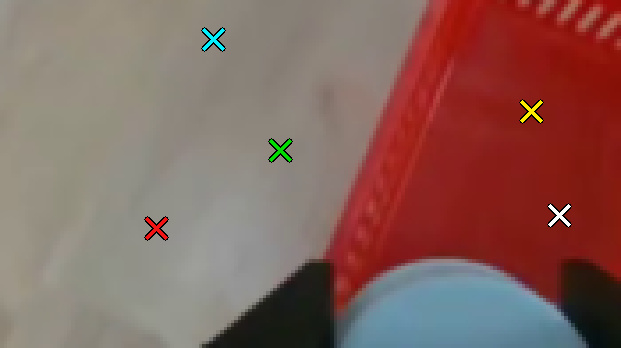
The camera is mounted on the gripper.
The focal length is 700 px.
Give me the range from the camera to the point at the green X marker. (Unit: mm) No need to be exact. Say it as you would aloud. Two hundred thirty-one millimetres.
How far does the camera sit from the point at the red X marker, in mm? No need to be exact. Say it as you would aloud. Two hundred twenty-seven millimetres.
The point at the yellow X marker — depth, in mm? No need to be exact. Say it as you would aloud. Two hundred twenty-six millimetres.
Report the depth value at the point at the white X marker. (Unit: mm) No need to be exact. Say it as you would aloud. Two hundred twenty millimetres.
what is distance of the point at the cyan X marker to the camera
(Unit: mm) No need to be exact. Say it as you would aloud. Two hundred thirty-seven millimetres.
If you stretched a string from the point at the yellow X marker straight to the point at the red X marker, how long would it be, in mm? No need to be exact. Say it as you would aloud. One hundred twenty-six millimetres.
